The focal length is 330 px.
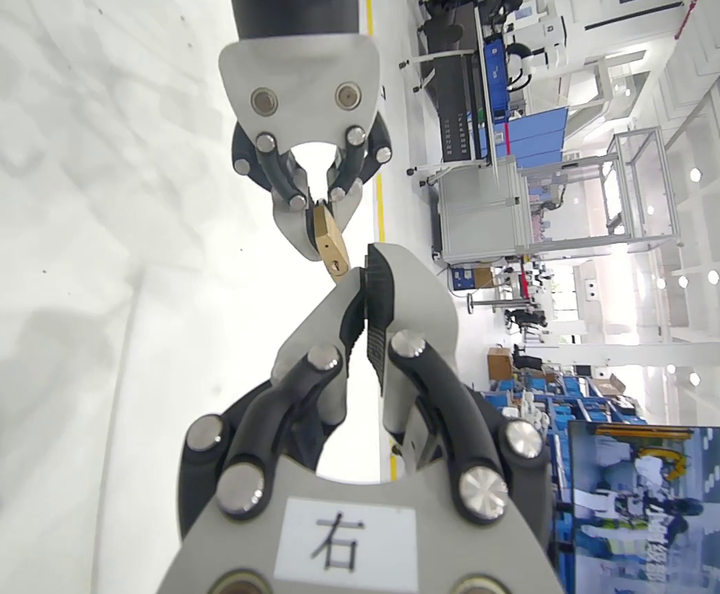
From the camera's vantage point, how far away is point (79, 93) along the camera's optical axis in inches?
7.55

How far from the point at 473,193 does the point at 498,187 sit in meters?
0.198

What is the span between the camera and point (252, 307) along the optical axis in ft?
1.044

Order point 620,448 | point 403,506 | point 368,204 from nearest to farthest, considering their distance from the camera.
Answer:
point 403,506 < point 368,204 < point 620,448

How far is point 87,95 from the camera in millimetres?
196

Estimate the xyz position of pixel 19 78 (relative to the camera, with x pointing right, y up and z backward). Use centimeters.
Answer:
(-20.4, 12.8, -16.3)

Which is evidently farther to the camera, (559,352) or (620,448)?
(559,352)

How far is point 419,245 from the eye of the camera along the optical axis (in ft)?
9.365

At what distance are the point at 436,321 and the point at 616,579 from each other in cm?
252.7

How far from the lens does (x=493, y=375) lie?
476.8 centimetres

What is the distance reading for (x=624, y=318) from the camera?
5.286 m

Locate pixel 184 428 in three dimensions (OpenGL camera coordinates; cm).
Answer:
(-13.2, -10.0, -25.5)

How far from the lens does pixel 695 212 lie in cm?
472.5

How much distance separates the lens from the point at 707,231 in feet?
14.937

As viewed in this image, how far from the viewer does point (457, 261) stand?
2.883 metres

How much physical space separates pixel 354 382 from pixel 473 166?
9.065 ft

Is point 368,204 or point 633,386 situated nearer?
point 368,204

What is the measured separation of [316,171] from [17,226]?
12.33 inches

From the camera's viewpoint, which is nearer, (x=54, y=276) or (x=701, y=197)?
(x=54, y=276)

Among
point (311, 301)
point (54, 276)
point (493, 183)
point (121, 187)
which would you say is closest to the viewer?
point (54, 276)

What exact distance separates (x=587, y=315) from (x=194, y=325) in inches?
259.89

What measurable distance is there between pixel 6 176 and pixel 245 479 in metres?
0.228

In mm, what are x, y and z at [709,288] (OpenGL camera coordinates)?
(5182, 111, -4638)
